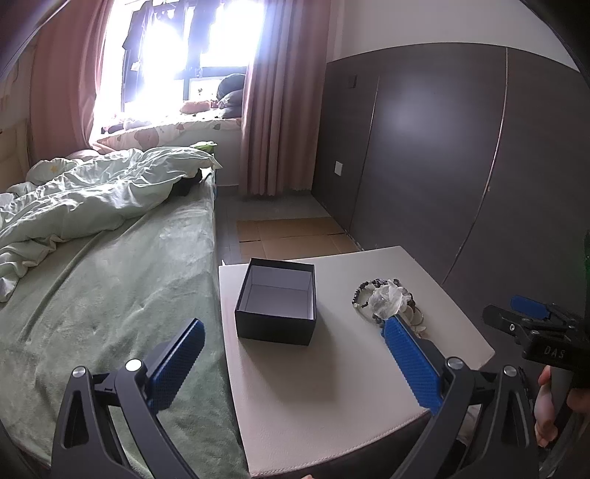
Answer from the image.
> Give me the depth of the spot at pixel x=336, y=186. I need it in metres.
Estimated at 1.55 meters.
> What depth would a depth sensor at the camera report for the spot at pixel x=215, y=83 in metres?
Estimated at 1.90 meters.
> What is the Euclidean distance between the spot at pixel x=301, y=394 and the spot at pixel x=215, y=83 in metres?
About 2.81 meters apart.
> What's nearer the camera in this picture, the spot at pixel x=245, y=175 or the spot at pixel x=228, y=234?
Looks like the spot at pixel x=228, y=234.
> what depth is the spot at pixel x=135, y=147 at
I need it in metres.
Roughly 1.30 meters.
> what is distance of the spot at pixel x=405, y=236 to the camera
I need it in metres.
Estimated at 0.98 meters.
